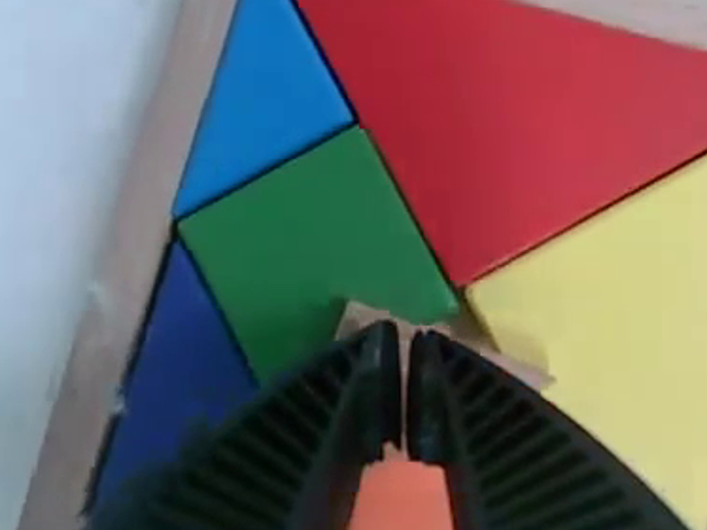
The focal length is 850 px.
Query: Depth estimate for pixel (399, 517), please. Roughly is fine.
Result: It's roughly 14 centimetres from the lens.
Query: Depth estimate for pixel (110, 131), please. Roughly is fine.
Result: It's roughly 16 centimetres from the lens.
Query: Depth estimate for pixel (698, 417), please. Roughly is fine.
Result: It's roughly 14 centimetres from the lens.
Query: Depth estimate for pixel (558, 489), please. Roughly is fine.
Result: It's roughly 9 centimetres from the lens.
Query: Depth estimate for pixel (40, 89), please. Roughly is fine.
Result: It's roughly 16 centimetres from the lens.
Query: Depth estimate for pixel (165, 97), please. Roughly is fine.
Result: It's roughly 15 centimetres from the lens.
